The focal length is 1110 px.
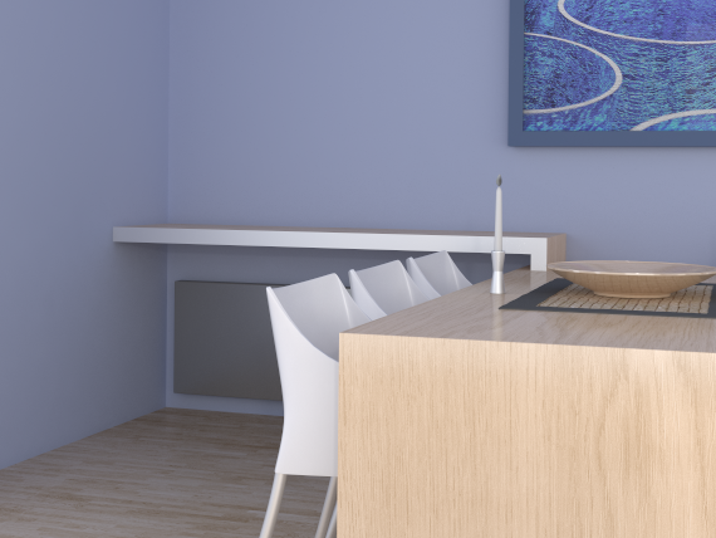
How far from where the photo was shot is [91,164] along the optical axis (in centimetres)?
452

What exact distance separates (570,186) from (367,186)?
88cm

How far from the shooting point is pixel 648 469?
2.18 meters

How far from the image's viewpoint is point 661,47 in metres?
4.28

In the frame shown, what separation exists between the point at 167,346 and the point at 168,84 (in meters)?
1.19

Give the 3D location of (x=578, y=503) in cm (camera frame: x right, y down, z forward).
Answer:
(44, 46, 223)

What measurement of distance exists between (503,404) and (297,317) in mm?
763

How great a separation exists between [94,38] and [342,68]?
3.42 feet

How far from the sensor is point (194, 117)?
505cm

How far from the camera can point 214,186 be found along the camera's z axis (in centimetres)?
504

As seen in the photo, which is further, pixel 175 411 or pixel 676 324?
pixel 175 411

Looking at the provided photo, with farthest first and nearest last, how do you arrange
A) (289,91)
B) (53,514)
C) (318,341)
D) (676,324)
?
(289,91) > (53,514) > (318,341) > (676,324)

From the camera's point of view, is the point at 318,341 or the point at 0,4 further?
the point at 0,4

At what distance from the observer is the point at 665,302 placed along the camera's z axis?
9.89ft

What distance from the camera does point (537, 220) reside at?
4561 mm

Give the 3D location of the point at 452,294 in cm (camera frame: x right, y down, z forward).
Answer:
(27, 7, 320)

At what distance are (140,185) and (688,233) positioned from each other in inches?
91.7

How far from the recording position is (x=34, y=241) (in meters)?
4.19

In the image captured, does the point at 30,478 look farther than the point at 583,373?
Yes

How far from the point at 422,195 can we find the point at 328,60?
725mm

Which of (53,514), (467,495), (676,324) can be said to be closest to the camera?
(467,495)

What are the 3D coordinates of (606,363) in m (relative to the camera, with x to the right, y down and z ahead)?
(0.49, 0.19, 2.19)

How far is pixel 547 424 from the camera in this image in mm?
2240
